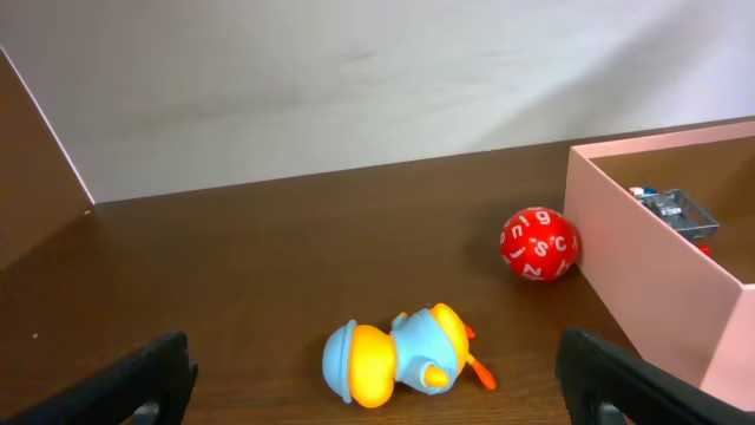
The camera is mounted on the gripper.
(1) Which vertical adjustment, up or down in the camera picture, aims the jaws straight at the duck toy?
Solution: Down.
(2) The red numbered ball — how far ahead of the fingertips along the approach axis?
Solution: About 207 mm.
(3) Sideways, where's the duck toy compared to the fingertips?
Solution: Right 26 mm.
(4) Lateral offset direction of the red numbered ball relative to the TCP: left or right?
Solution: Right.
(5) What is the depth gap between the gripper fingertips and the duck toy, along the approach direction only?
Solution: About 112 mm.
